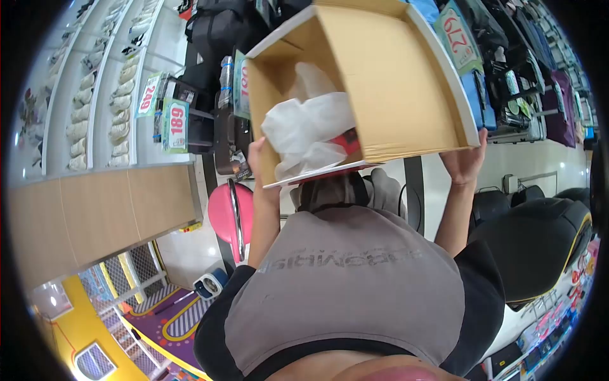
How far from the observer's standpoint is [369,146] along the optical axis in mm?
244

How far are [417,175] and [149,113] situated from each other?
5.821 feet

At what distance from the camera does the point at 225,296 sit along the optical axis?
24.8 centimetres

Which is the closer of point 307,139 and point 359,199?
point 307,139

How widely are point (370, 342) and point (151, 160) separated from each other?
1.935 metres

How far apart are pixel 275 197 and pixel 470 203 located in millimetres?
430

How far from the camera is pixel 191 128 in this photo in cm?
81.8

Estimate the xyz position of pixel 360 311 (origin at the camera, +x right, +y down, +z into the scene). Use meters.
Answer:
(0.053, 0.120, 0.162)

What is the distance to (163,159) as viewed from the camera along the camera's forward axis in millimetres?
1398

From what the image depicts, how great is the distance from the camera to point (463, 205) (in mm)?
312

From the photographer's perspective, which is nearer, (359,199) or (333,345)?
(333,345)

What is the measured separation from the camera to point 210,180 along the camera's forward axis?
1.878 m

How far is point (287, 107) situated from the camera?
329 mm

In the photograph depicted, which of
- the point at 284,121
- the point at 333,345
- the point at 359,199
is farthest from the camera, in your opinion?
the point at 359,199

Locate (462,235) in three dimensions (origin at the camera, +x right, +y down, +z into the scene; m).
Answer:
(0.345, 0.103, 0.324)

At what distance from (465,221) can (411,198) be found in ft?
4.156

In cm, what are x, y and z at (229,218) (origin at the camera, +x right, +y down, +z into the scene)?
(-33.6, 12.6, 79.9)

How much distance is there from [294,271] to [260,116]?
0.311 m

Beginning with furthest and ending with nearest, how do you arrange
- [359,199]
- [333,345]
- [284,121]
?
[359,199]
[284,121]
[333,345]

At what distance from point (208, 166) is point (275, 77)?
5.658 ft

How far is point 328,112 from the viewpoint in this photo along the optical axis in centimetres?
32.5

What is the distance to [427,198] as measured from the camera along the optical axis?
1.430 meters
